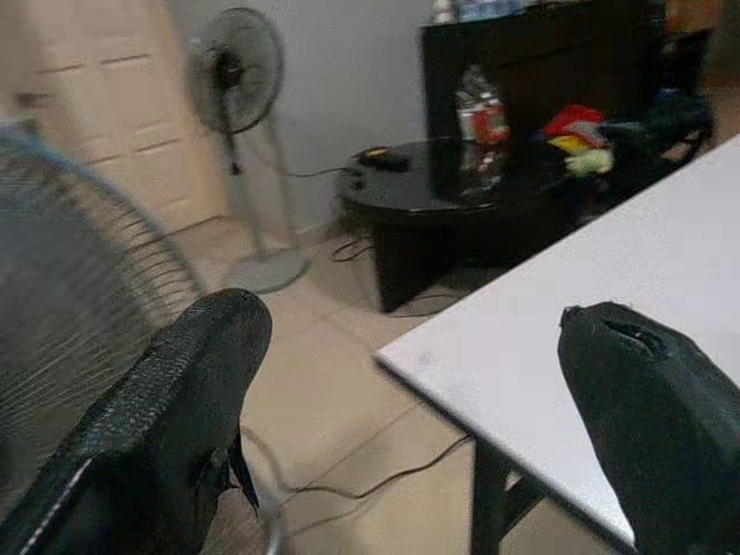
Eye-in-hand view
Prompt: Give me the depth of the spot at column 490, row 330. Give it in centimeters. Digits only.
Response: 38.2

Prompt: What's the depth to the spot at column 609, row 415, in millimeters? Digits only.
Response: 81

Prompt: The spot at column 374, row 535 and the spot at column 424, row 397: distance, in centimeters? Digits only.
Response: 62.2

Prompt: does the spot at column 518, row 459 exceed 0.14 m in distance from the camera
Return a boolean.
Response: true

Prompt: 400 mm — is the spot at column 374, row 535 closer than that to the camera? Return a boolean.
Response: false

